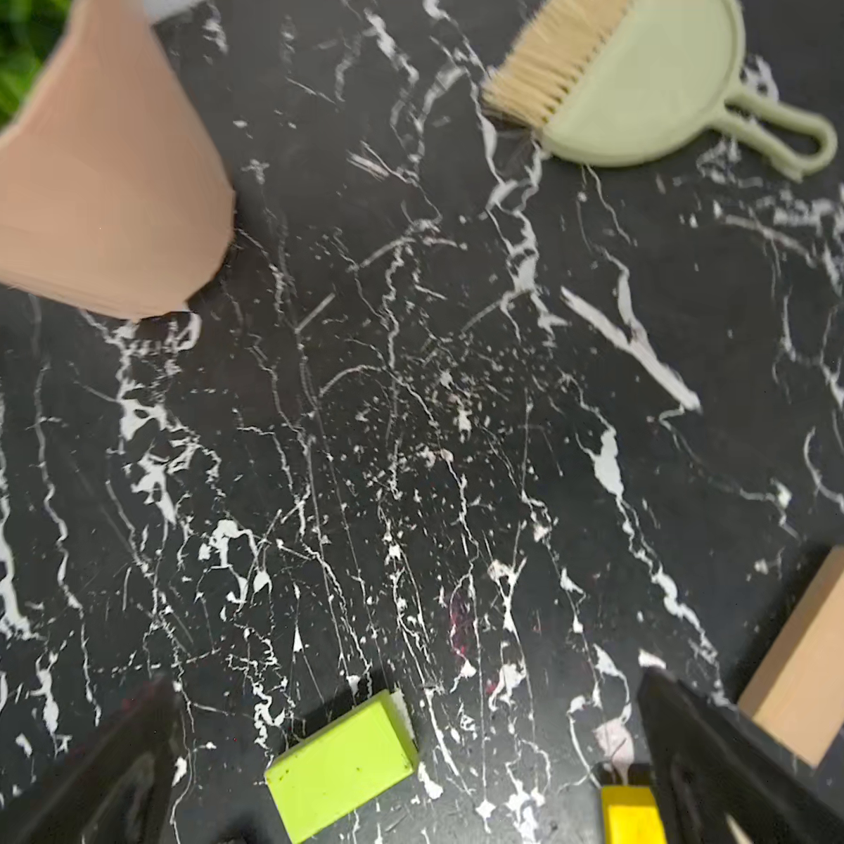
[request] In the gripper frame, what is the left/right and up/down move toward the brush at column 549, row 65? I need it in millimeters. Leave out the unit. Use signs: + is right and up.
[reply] [67, 135]
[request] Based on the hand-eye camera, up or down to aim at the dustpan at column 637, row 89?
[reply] up
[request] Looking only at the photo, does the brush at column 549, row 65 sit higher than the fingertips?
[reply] Yes.
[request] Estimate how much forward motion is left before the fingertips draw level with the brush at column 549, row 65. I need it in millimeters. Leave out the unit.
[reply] 235
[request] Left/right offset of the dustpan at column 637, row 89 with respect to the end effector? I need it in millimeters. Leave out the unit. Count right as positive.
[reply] 109
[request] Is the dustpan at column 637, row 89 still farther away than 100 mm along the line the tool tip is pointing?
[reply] Yes.
